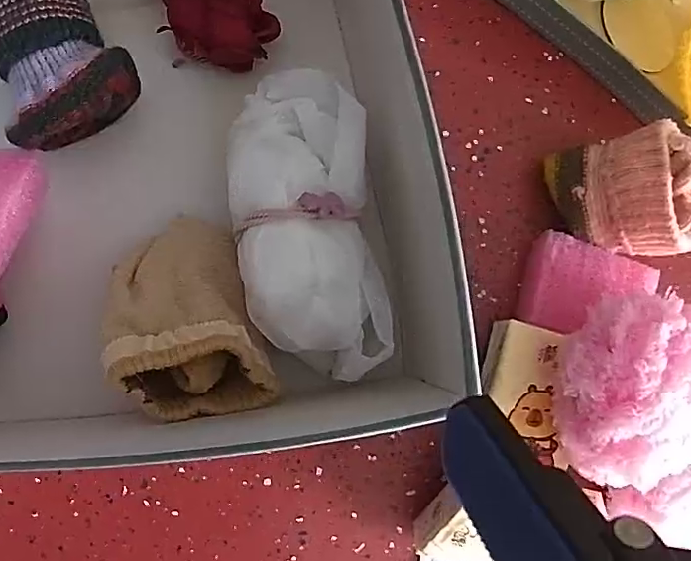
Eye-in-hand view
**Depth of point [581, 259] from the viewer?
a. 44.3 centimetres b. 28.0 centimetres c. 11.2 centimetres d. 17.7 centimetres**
b

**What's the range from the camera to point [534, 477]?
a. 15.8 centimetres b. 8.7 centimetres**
b

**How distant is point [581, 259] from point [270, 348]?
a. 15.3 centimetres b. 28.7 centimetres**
a

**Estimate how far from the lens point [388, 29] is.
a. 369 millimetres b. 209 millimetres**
b

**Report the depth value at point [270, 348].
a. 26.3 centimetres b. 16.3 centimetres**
a

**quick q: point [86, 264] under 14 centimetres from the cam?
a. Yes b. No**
b

